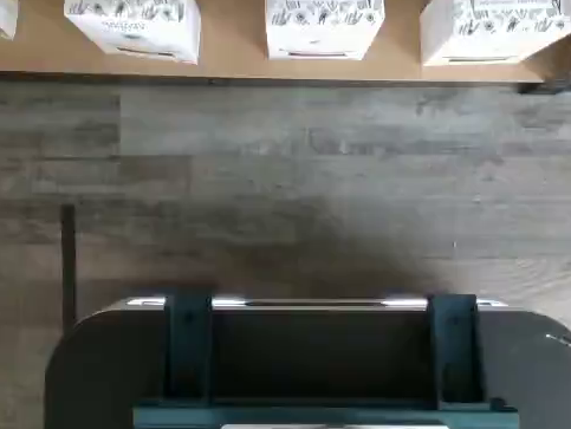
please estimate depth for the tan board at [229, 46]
907 mm
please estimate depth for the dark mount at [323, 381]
652 mm
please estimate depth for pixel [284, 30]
752 mm
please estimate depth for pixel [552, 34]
745 mm
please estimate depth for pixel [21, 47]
910 mm
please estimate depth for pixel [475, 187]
981 mm
